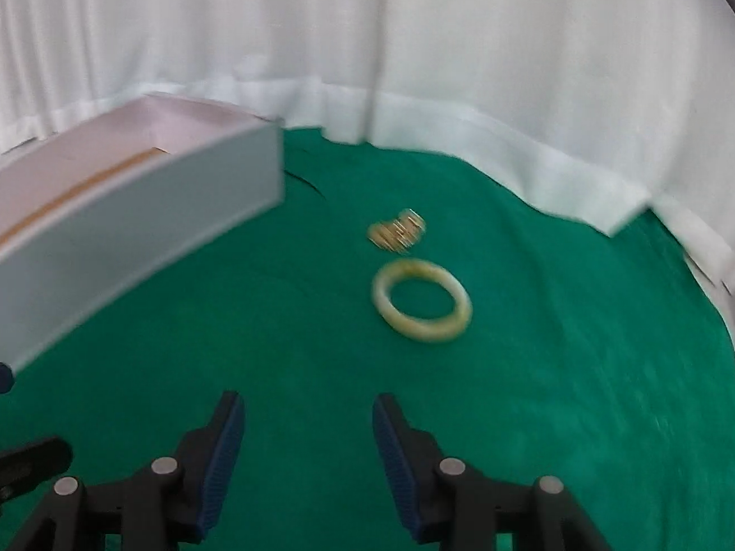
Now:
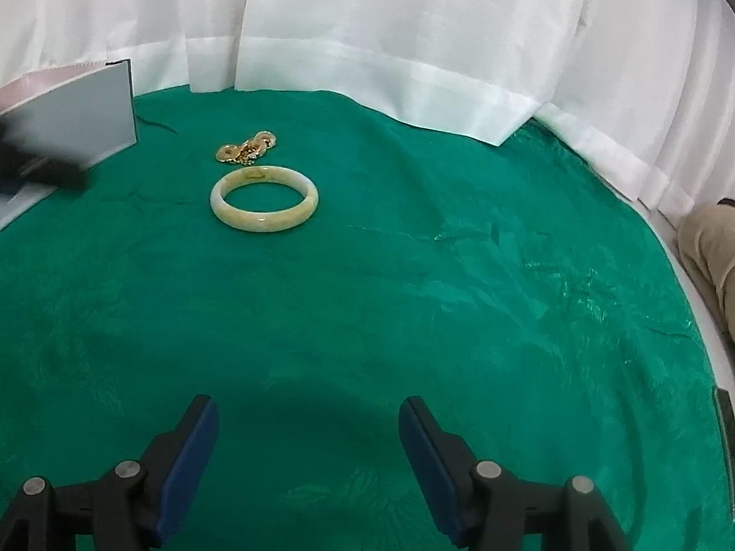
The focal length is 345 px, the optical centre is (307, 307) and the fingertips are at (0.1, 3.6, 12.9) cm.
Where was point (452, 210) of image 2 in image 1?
[570, 322]
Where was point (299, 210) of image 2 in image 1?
[456, 322]
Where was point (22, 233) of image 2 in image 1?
[174, 291]
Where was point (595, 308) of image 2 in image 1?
[664, 422]
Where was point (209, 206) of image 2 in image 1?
[372, 302]
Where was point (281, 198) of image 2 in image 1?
[437, 302]
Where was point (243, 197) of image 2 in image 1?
[403, 297]
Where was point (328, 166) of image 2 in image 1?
[470, 262]
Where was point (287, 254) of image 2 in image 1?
[446, 367]
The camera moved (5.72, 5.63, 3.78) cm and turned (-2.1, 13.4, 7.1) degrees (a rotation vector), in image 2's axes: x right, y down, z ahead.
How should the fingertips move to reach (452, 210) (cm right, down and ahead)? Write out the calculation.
In image 1: (570, 322)
Lens distortion: too large to triangulate
Depth ≈ 24.5 cm
Right of the camera ≈ 11.3 cm
Down from the camera ≈ -7.6 cm
From the fingertips = (right, down, depth) - fingertips = (11.3, -7.6, 24.5) - (0.1, 3.6, 12.9) = (11.2, -11.2, 11.6) cm
Would closing now pinch that exact spot? no
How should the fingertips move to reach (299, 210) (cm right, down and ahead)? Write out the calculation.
In image 1: (456, 322)
Lens distortion: small
Corrected for the turn = (456, 322) rotated by (2.1, -13.4, -7.1) degrees = (368, 296)
Shift in y = 296 - 210 = 86 px
Pixels from centre = 296 - 307 = -11 px
Depth = (focal length * move down - pixels from centre * move ahead) / shift = (345 * 5.63 - (-11) * 3.78) / 86 = (1942.35 - (-41.58)) / 86 = 1983.93 / 86 = 23.1 cm
Right of the camera = (x - centre x) * depth / focal length = (299 - 307) * 23.1 / 345 = -0.5 cm
Down from the camera = (y - centre y) * depth / focal length = (210 - 307) * 23.1 / 345 = -6.5 cm
From the fingertips = (right, down, depth) - fingertips = (-0.5, -6.5, 23.1) - (0.1, 3.6, 12.9) = (-0.6, -10.1, 10.2) cm
Would closing now pinch that exact spot? no
